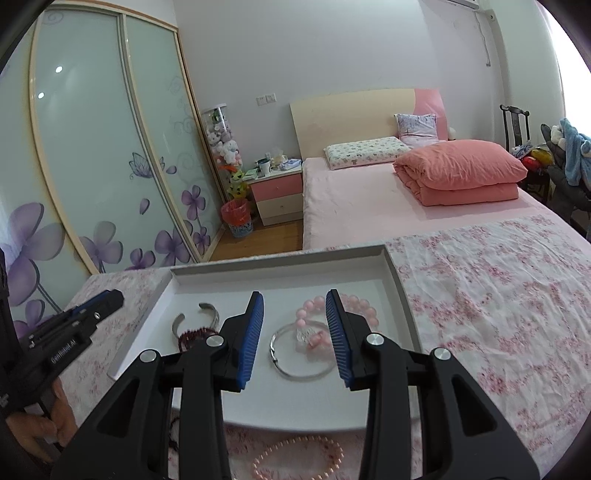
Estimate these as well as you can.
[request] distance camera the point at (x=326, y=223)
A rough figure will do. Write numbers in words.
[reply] one hundred three centimetres
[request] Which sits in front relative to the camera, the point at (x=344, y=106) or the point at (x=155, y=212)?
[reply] the point at (x=155, y=212)
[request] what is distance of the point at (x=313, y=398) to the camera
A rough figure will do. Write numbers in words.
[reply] sixteen centimetres
